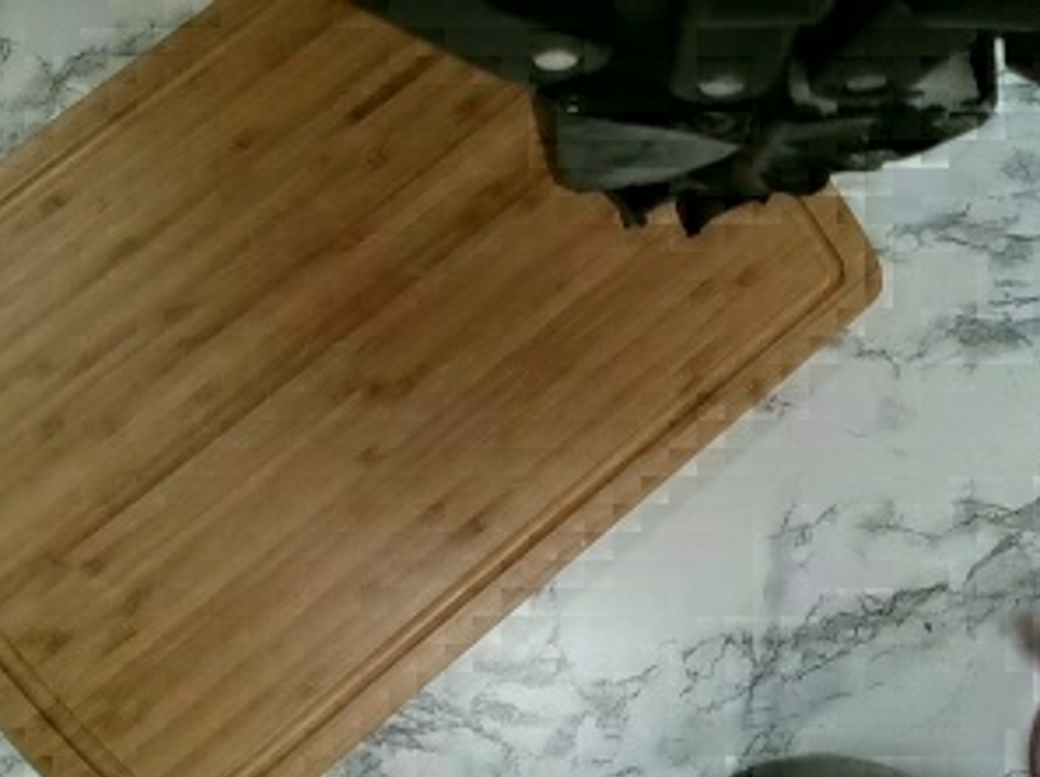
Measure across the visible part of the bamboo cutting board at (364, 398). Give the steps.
Physical size ≈ 29.1 cm
Endpoints: (100, 89), (530, 592)
Apparent size = √((530 − 100)² + (592 − 89)²) = 662 px
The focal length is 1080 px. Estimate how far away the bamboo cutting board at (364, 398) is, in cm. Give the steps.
Distance = focal length × physical size ÷ apparent size = 1080 × 29.1 ÷ 662 = 47.5 cm
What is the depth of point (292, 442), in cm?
45.6
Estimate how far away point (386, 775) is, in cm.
44.8
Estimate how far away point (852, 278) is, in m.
0.47
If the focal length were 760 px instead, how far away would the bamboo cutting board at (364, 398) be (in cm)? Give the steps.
Distance = focal length × physical size ÷ apparent size = 760 × 29.1 ÷ 662 = 33.4 cm
